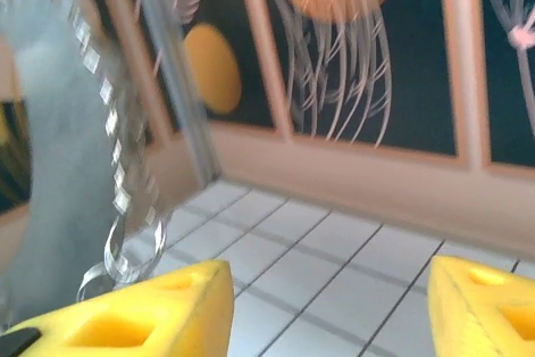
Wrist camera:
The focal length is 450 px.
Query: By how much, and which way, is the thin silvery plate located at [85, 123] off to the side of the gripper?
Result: 8.2 centimeters left, approximately.
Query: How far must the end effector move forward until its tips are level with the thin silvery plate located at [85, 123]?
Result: About 6.6 centimeters, forward only.
